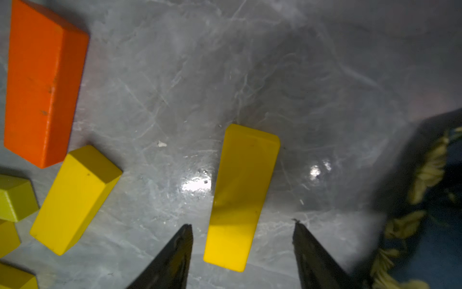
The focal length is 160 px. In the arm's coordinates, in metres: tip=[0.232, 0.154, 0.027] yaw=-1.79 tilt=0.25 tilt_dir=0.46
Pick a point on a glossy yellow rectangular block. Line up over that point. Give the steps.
Glossy yellow rectangular block: pixel (242, 190)
Where the gripper would land: (237, 228)
Offset right in the picture ≈ 0.003 m
Offset up in the picture ≈ 0.024 m
Picture right, in the arm's axes = (cos(yaw), sin(yaw)) = (cos(-1.79), sin(-1.79)) = (-0.217, -0.976)
Picture up, in the arm's axes = (-sin(yaw), cos(yaw)) = (0.976, -0.217)
Move = offset right × picture right + offset up × picture up = 0.003 × (-0.217, -0.976) + 0.024 × (0.976, -0.217) = (0.023, -0.008) m
New position = tip + move = (0.232, 0.154) + (0.023, -0.008) = (0.255, 0.146) m
Distance to move = √(0.023² + (-0.008)²) = 0.024 m
Lined up before the move (within 0.02 m)? 0.024 ≥ 0.02, so no
